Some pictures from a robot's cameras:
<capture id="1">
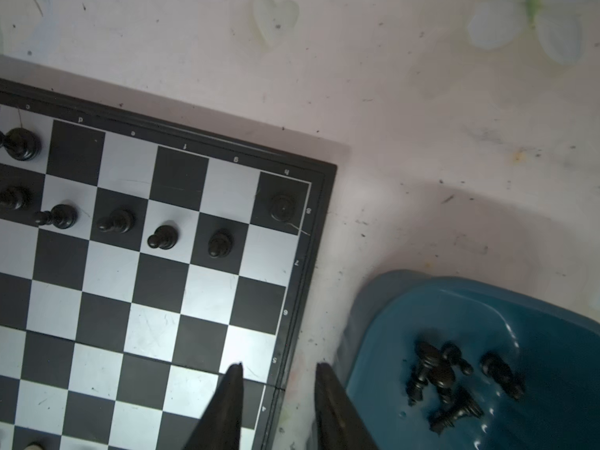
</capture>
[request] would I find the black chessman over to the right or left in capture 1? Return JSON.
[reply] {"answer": "left"}
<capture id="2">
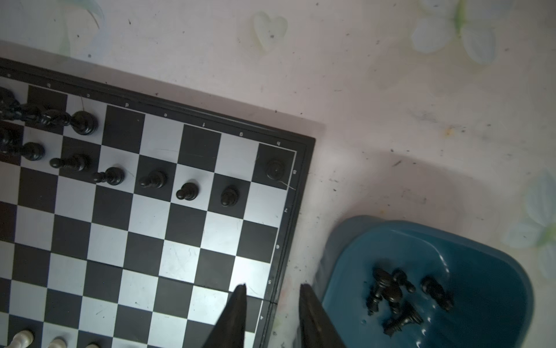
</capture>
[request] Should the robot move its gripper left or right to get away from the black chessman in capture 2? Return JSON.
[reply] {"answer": "right"}
